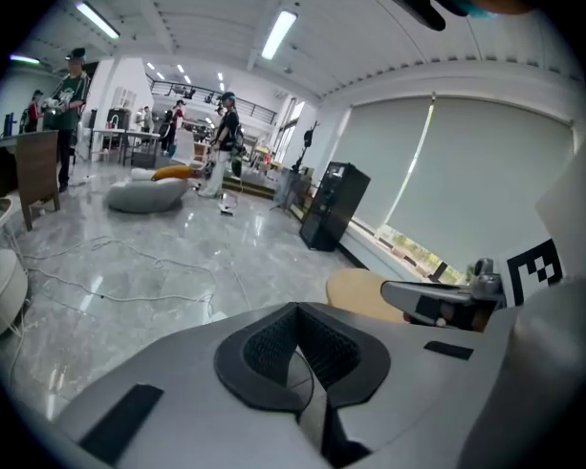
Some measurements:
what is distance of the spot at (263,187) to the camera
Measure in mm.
3277 mm

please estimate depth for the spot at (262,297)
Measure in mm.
860 mm

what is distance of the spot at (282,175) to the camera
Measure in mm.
2982 mm

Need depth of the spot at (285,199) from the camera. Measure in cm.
263.8 cm

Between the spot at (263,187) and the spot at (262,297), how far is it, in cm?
288.7 cm

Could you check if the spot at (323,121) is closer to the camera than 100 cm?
No

